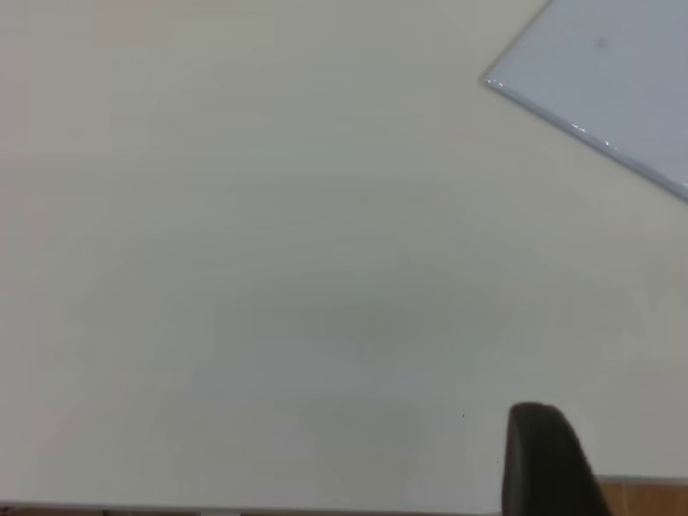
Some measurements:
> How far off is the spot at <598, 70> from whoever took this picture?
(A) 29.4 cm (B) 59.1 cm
B
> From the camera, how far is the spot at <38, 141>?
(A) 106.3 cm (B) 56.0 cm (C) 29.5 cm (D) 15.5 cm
B
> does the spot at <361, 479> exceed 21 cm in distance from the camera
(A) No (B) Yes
B
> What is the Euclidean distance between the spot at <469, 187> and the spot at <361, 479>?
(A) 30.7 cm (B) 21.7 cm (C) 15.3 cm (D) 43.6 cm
B
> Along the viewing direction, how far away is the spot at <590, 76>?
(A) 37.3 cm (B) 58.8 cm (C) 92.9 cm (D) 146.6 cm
B
